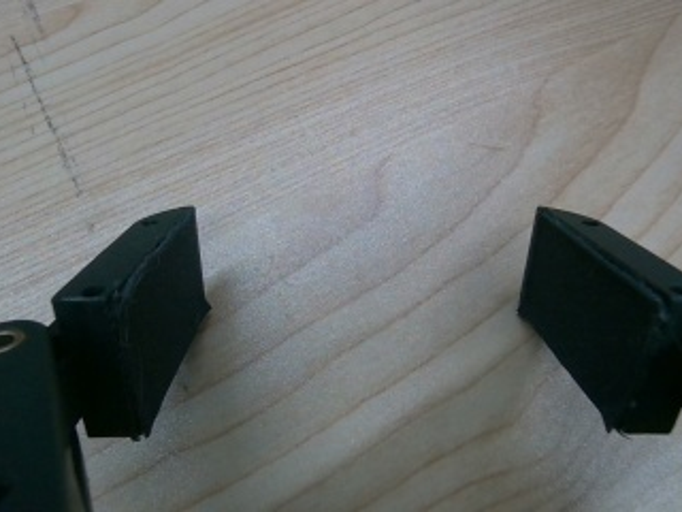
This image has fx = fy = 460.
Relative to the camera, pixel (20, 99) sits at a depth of five inches.
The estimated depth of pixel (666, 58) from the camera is five inches.
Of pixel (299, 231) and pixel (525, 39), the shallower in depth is pixel (299, 231).
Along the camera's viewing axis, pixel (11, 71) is five inches out.
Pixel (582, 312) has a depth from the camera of three inches.
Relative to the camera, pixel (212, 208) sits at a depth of four inches.
